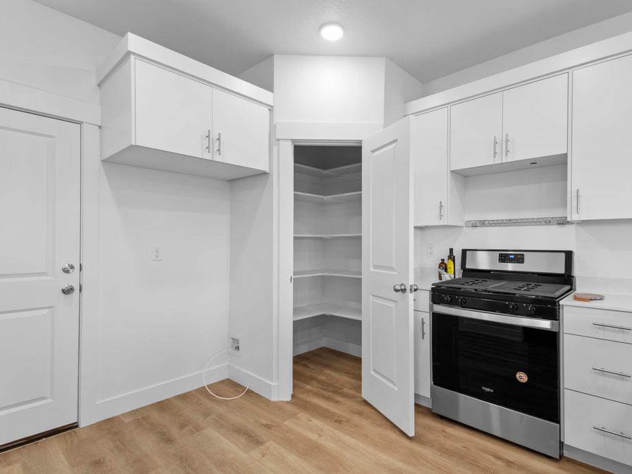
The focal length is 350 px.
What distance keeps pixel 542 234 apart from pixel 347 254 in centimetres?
193

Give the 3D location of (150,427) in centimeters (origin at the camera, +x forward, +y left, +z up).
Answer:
(239, 110, -127)

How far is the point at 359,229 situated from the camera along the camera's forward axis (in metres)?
3.76

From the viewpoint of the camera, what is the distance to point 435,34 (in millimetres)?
2563

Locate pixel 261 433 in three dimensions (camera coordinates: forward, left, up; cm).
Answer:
(230, 35, -128)

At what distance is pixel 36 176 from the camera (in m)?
2.28

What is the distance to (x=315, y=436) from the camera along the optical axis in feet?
7.40

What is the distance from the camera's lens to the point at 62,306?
237 cm

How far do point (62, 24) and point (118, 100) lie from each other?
707 mm

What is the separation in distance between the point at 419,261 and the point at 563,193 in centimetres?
123

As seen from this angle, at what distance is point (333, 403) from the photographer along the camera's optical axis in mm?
2710

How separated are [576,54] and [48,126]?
3376 mm

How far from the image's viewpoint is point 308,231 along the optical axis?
4.00 meters

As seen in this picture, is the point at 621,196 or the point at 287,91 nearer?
the point at 621,196

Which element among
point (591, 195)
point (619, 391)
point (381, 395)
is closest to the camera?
point (619, 391)

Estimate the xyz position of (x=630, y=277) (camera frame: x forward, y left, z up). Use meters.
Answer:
(2.17, -2.03, -0.26)

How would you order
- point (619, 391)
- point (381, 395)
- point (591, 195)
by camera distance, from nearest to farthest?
point (619, 391), point (591, 195), point (381, 395)

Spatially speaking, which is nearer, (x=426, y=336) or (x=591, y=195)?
(x=591, y=195)

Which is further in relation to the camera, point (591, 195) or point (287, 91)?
point (287, 91)

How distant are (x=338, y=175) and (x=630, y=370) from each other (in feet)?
9.95

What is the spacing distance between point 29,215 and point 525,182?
3.42m

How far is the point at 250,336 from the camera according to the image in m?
3.00

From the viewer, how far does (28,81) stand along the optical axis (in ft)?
7.36
